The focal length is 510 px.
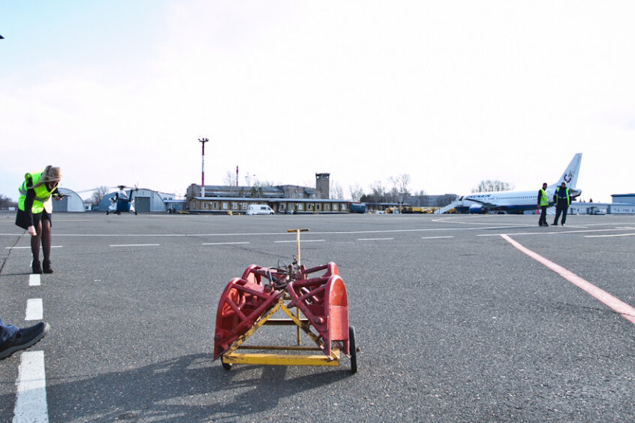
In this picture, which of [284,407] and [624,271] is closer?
[284,407]

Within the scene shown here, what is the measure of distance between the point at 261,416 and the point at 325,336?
644 mm

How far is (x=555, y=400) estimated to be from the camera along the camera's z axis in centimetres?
291

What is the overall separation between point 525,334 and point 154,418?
2.93 metres

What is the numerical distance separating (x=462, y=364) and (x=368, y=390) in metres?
0.80

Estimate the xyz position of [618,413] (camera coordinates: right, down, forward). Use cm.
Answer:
(151, 100, 275)

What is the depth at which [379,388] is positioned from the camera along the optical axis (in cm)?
309

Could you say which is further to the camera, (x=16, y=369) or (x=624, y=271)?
(x=624, y=271)

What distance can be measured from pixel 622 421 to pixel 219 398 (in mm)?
2029

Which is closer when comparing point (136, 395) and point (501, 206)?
point (136, 395)

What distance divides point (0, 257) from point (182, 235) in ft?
20.6

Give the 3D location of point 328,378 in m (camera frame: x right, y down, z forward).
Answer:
(0.06, 1.02, 3.27)

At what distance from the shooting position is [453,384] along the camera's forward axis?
3135 mm

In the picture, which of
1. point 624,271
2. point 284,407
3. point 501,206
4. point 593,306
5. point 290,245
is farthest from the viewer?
point 501,206

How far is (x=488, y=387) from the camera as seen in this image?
3.08m

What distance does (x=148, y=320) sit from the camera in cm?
456

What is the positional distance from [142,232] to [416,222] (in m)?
13.9

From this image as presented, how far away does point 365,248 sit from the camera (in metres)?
11.4

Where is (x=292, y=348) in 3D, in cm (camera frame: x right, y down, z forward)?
(-18, 94, 365)

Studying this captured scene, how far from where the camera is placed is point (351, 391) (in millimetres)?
3029

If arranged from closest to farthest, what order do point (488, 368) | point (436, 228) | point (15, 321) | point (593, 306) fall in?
point (488, 368)
point (15, 321)
point (593, 306)
point (436, 228)

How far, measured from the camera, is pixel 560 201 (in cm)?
2242

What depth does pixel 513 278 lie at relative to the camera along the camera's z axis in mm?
6939
